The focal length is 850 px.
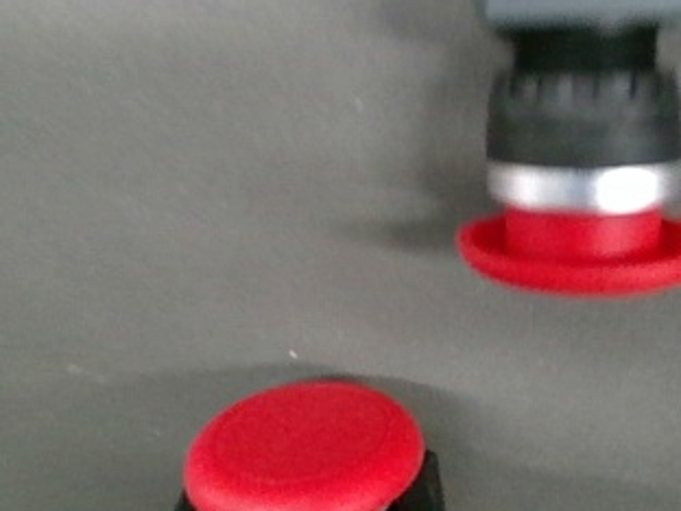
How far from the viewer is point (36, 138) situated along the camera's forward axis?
0.511ft

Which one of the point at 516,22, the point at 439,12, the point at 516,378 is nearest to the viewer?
the point at 516,22

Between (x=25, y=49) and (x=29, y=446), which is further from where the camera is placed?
(x=29, y=446)

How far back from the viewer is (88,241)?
0.161 m

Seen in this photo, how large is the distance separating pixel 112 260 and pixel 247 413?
0.040m

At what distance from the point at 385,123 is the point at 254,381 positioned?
5.7 centimetres

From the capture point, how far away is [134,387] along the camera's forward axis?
0.171 m

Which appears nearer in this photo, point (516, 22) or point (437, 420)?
point (516, 22)

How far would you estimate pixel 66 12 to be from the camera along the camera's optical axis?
147 mm

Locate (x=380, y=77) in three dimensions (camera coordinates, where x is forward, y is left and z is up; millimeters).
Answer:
(145, -7, 31)

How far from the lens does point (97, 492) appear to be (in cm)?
18.0

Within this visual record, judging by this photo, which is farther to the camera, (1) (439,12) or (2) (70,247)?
(2) (70,247)

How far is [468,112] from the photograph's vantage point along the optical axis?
5.71 inches

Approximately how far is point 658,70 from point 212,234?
8.3 centimetres

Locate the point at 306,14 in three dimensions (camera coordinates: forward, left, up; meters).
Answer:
(0.143, 0.006, 0.041)

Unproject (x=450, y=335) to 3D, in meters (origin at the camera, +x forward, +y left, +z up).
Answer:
(0.159, -0.021, -0.015)

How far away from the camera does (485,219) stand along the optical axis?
137 millimetres

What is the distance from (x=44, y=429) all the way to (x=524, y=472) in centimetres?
9.7

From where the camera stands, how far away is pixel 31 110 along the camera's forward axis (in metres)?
0.154

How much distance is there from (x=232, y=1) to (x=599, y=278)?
0.250 feet

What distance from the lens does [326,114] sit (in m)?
0.148

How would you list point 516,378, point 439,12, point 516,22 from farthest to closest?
point 516,378, point 439,12, point 516,22

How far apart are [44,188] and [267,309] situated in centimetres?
4.7
